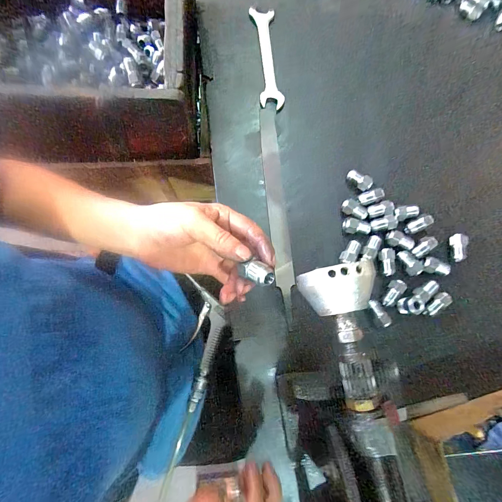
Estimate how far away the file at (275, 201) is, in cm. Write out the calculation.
Edge pixels: (265, 107), (290, 324)
Actual span across the view ≈ 29.0 cm
Span in the image = √((290 - 265)² + (324 - 107)²) = 218 px
Focal length ≈ 290 px
Depth = focal length × actual span / span in the image = 290 × 29.0 / 218 = 38.6 cm
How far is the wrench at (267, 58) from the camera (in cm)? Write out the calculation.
Edge pixels: (264, 13), (276, 110)
Actual span across the view ≈ 14.4 cm
Span in the image = √((276 - 264)² + (110 - 13)²) = 98 px
Depth = focal length × actual span / span in the image = 290 × 14.4 / 98 = 42.6 cm
